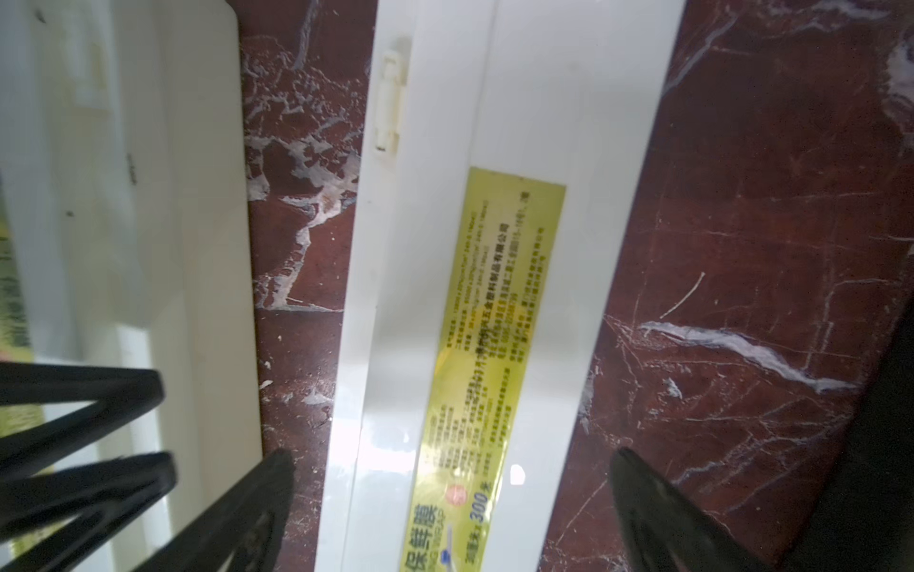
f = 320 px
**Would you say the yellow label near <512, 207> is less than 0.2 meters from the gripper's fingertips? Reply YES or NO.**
YES

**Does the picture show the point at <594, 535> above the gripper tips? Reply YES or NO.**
NO

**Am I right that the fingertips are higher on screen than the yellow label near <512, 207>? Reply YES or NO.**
NO

